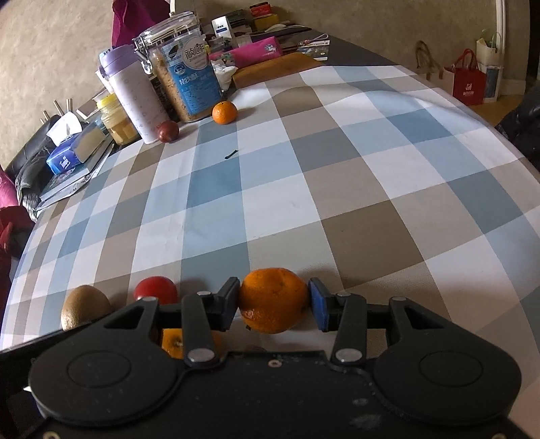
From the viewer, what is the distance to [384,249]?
0.566 ft

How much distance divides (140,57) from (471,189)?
0.457 meters

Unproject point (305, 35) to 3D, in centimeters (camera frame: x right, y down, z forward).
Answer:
(10.4, -66.1, 71.3)

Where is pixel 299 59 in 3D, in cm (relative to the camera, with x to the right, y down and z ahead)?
(4.9, -33.2, 44.0)

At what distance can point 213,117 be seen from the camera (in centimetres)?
35.0

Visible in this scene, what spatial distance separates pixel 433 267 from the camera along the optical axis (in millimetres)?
152

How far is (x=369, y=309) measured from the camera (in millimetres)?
88

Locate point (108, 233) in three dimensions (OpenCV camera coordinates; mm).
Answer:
(-214, 15, 270)

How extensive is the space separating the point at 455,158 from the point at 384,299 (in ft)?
0.568

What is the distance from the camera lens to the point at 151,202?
0.924 ft

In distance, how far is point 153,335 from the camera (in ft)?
0.220

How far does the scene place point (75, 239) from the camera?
0.289 meters

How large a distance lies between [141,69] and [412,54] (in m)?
1.736

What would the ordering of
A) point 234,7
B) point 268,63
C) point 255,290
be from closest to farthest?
point 255,290
point 268,63
point 234,7

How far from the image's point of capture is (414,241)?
16.9cm

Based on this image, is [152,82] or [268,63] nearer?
[152,82]

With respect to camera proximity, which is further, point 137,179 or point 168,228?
point 137,179

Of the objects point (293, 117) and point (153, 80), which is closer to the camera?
point (293, 117)

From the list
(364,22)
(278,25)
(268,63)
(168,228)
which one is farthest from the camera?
(364,22)

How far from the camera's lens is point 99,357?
0.045m

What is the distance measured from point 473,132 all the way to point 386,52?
4.948 ft

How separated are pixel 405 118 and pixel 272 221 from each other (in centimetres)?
21.4

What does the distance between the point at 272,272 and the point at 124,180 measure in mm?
326
